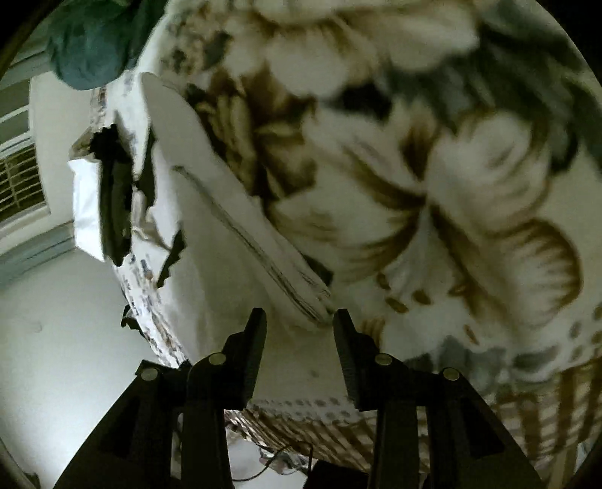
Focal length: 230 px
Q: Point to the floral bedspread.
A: x=452, y=169
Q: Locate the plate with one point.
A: I can't spot any plate.
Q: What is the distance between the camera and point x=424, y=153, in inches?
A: The distance between the lens and point x=424, y=153 is 3.5 inches.
